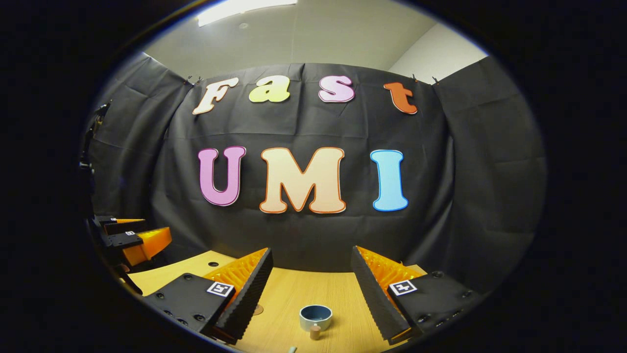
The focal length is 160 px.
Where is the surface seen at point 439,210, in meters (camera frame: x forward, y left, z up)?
(0.587, -0.627, -0.171)

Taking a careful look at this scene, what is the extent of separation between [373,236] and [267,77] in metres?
1.074

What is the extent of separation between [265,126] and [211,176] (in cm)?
35.5

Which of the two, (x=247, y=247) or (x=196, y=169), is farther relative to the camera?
(x=247, y=247)

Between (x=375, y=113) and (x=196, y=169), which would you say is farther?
(x=375, y=113)

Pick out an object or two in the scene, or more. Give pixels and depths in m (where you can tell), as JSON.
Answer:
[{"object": "small brown cork-like stub", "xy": [315, 332]}, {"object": "light wooden desktop", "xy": [294, 294], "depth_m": 0.417}]

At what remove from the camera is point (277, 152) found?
2.154ft

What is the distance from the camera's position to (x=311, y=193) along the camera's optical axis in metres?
0.651

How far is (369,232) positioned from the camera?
0.623m

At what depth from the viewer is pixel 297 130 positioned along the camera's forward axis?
662 mm

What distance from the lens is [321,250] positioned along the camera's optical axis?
63.9 cm

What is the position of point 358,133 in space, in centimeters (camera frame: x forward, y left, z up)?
(65.4, -19.7, 23.9)

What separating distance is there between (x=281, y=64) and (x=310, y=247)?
115.7 centimetres

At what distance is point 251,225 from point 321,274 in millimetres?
405

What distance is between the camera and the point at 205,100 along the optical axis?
579 millimetres

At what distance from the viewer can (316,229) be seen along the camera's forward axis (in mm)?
644

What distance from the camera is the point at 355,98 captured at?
0.676 metres
